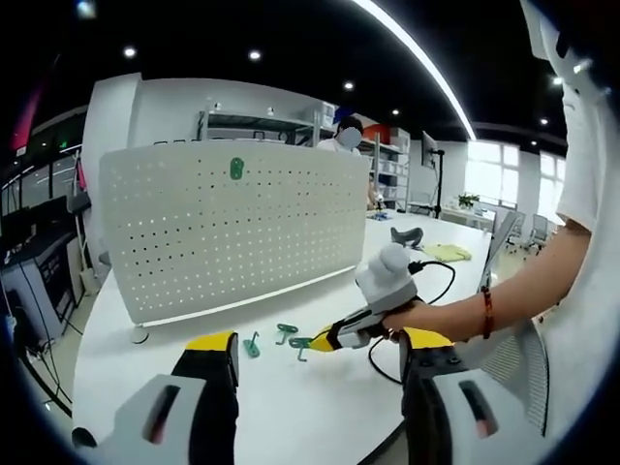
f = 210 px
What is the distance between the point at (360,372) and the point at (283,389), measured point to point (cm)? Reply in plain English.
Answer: Between the point at (360,372) and the point at (283,389), the distance is 13.2 cm.
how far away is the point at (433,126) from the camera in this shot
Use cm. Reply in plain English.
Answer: The estimated depth of the point at (433,126) from the camera is 423.1 cm.
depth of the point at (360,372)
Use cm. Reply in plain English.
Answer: Measured from the camera, the point at (360,372) is 28.5 cm away.
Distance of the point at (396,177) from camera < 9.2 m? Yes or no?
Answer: yes
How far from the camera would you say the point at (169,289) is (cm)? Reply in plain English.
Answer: The estimated depth of the point at (169,289) from the camera is 34.2 cm.
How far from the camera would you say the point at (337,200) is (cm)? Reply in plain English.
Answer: The z-distance from the camera to the point at (337,200) is 57.4 cm.
